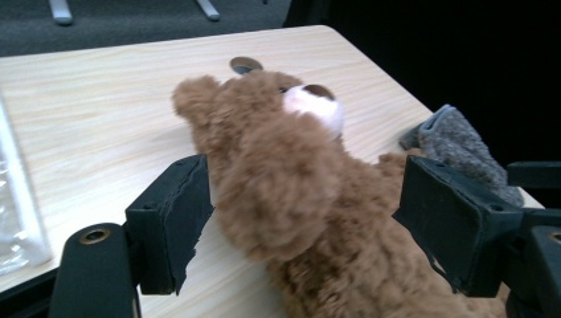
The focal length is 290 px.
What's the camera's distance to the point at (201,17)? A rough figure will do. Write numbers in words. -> sixty-seven inches
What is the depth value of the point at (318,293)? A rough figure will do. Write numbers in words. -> seven inches
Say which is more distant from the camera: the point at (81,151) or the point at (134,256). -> the point at (81,151)
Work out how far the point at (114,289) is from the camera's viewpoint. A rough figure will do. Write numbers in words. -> two inches
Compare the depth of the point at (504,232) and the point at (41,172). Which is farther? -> the point at (41,172)
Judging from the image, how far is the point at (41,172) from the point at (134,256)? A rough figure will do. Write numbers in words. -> ten inches
